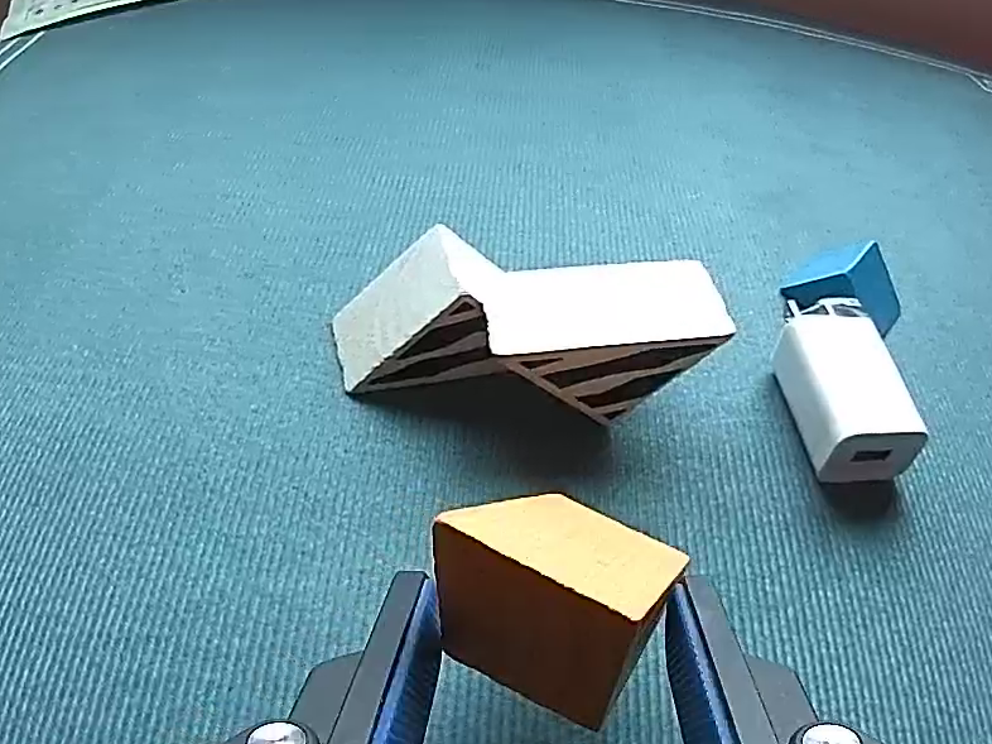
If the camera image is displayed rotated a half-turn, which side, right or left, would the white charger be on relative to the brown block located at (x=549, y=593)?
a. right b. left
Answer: b. left
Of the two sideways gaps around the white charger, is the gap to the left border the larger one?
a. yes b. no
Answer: a. yes
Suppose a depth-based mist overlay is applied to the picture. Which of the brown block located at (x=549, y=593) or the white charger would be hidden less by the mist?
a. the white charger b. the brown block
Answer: b. the brown block
